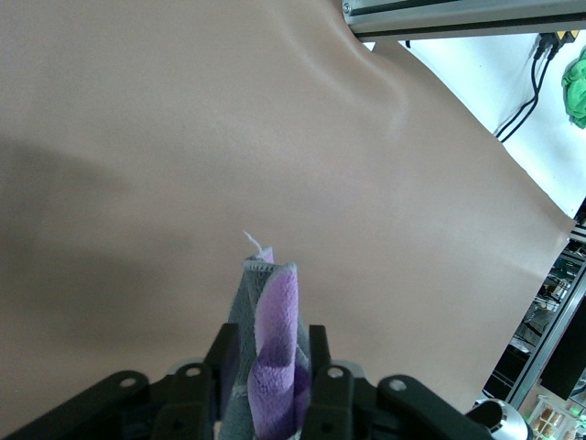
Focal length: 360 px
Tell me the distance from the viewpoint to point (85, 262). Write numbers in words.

Forty centimetres.

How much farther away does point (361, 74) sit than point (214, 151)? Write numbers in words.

Eight centimetres.

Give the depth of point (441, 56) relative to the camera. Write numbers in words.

Sixty centimetres.

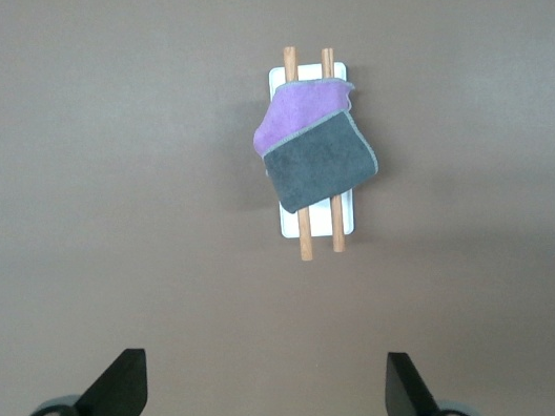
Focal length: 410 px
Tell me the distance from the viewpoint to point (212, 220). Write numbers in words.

Sixty-two centimetres.

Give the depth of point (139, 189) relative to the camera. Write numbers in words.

Sixty-two centimetres.

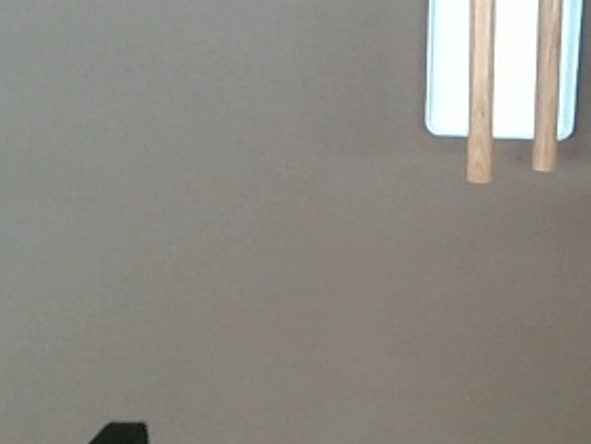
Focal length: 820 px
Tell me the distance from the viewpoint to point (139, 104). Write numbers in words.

Sixty-three centimetres.

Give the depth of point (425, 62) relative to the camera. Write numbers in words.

Fifty-seven centimetres.

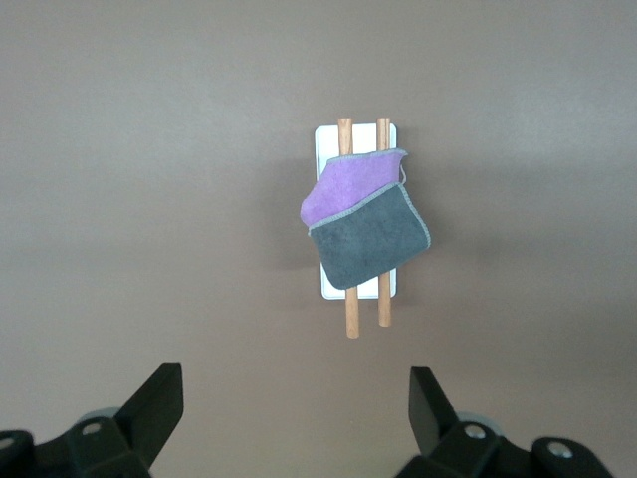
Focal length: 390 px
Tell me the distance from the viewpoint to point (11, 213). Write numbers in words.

Fifty-six centimetres.

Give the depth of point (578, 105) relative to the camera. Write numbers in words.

Forty-nine centimetres.

